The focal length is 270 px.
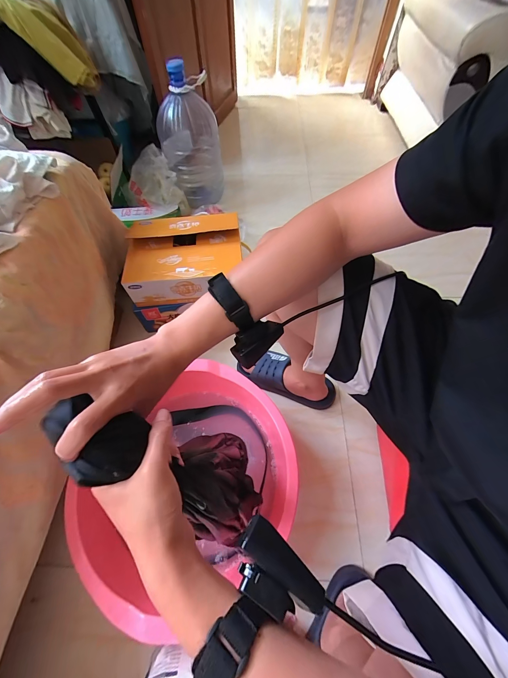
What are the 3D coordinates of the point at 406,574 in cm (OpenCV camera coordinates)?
(17.6, 27.2, 31.3)

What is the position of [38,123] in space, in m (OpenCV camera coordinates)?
(-0.681, -0.685, 0.826)

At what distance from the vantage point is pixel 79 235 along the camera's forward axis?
0.677 m

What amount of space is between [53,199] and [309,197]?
4.171 ft

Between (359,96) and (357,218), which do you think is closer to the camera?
(357,218)

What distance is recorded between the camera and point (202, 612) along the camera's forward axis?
18.2 cm

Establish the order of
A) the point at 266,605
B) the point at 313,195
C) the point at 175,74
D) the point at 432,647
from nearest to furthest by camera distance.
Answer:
1. the point at 266,605
2. the point at 432,647
3. the point at 175,74
4. the point at 313,195

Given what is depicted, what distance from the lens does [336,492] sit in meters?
0.708

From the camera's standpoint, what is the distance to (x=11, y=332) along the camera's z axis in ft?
1.564

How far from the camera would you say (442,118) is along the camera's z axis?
1.281 m

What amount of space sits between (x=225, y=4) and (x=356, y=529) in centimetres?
241.9

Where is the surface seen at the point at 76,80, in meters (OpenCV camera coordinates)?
(-0.575, -0.837, 0.846)

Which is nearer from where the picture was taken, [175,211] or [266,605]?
[266,605]

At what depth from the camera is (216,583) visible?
19.9cm

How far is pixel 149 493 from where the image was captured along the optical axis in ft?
0.699

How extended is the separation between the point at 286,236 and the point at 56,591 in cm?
92.0

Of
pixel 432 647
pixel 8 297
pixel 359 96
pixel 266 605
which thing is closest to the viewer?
pixel 266 605

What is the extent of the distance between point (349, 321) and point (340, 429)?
0.502 m

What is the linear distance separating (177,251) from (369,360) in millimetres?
641

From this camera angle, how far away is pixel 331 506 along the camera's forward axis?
0.692 meters

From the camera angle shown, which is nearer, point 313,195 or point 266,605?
point 266,605

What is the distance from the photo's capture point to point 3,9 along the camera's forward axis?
0.674 metres

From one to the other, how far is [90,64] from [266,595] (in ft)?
4.974
